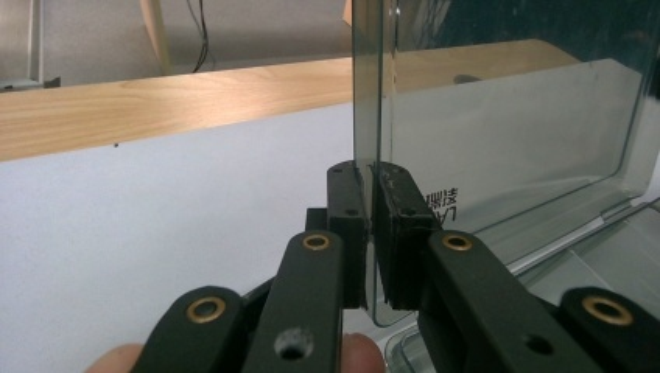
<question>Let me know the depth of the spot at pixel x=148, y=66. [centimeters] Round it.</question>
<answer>Depth: 148 cm.</answer>
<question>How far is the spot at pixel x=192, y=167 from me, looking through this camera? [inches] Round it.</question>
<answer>Its depth is about 8 in.</answer>
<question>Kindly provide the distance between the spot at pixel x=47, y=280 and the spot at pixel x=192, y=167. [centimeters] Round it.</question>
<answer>About 9 cm, straight-line.</answer>
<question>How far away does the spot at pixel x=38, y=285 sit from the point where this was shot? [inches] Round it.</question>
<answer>Roughly 6 in.</answer>
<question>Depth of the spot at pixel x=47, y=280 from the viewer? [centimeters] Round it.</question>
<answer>Close to 14 cm.</answer>
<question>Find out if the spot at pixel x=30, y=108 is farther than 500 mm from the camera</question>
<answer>nope</answer>
